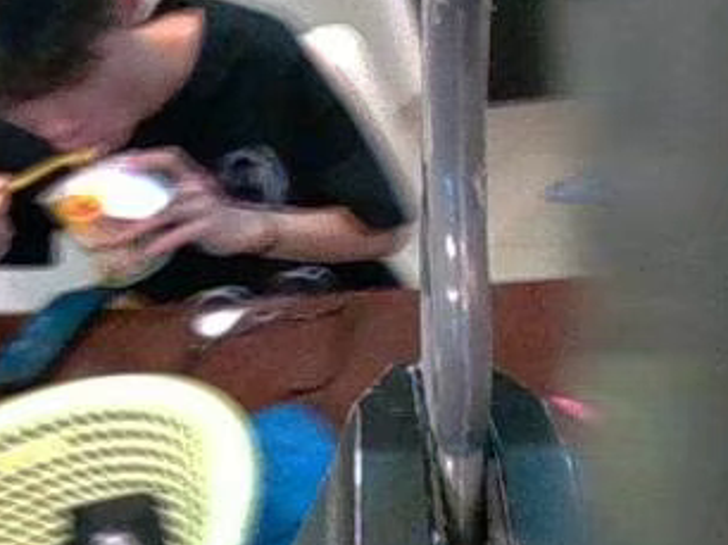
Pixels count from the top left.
Prompt: Would the point at (65, 27) be farther from the viewpoint than the point at (686, 46)? Yes or no?
Response: yes

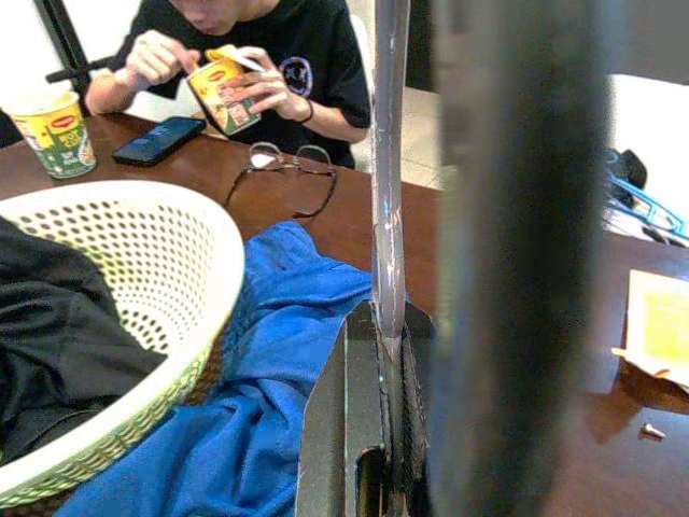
Prompt: Would the point at (191, 473) be farther from the viewpoint than the point at (99, 199)? Yes or no?
Response: no

